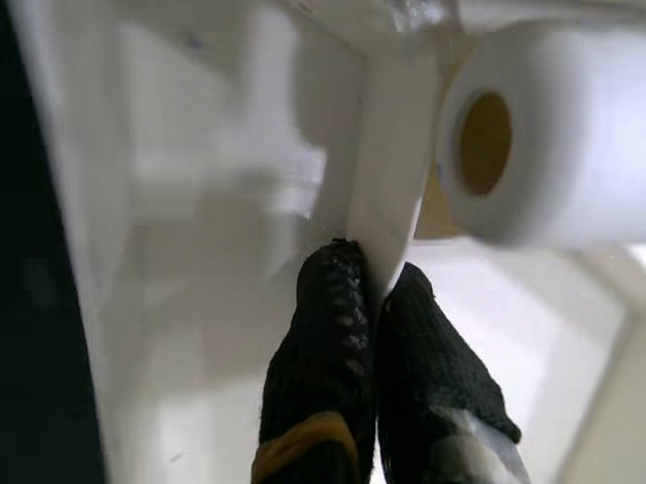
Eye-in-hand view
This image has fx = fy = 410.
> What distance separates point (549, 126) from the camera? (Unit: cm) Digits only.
10.4
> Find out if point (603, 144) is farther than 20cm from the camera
no
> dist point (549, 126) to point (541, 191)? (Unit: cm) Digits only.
1.7
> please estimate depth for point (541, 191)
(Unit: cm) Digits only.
10.4
